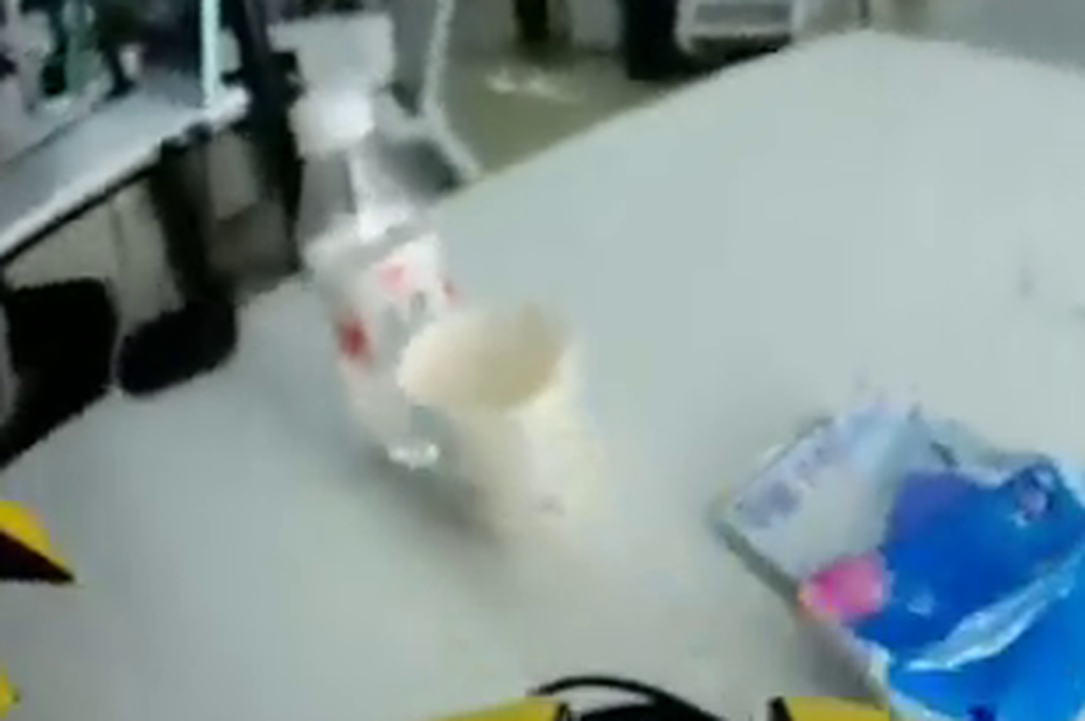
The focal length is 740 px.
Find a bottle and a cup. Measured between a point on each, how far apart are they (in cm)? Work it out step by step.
Bottle: pixel (372, 257), depth ≈ 27.7 cm
Cup: pixel (488, 372), depth ≈ 30.1 cm
Offset in the image plane ≈ 6.3 cm
Depth offset = 30.1 - 27.7 = 2.4 cm
Total distance = √(offset in the image plane² + depth offset²) = √(6.3² + 2.4²) = 6.7 cm
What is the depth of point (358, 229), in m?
0.27
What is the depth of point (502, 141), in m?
3.01
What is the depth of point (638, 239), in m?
0.50
